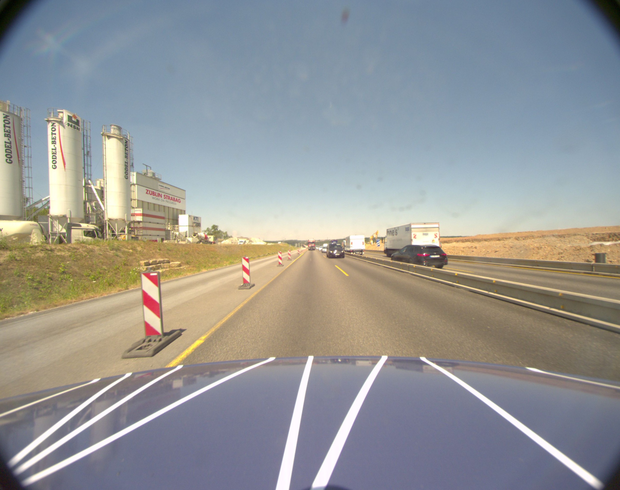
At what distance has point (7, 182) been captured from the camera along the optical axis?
83.2ft

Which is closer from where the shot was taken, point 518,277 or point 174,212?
point 518,277

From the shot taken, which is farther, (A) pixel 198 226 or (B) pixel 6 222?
(A) pixel 198 226

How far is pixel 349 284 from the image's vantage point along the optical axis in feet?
30.1

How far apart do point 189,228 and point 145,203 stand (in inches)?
428

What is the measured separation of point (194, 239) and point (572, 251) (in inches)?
2335

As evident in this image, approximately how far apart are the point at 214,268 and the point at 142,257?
5.05 m

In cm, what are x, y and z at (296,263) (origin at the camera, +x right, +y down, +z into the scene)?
(-150, 152, 2136)

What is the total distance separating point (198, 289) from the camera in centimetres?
913

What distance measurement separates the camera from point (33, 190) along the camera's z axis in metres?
27.4

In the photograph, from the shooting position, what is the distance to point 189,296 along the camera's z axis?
786cm

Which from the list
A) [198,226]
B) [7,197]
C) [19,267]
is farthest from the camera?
[198,226]

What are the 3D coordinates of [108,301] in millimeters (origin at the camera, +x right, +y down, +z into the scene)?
(-7030, 1872, 7569)

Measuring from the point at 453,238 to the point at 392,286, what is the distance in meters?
67.1

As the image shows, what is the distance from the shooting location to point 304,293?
777cm

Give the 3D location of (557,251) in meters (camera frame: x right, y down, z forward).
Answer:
(18.25, 0.30, 16.15)

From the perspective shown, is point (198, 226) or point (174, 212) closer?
point (174, 212)

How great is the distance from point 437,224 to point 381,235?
26737 mm

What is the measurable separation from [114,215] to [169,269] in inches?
901

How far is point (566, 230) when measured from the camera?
119 ft

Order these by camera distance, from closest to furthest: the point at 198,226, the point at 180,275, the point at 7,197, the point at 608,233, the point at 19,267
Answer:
the point at 19,267 < the point at 180,275 < the point at 7,197 < the point at 608,233 < the point at 198,226

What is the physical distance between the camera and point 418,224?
1828cm

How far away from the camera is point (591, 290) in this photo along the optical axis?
7073 millimetres
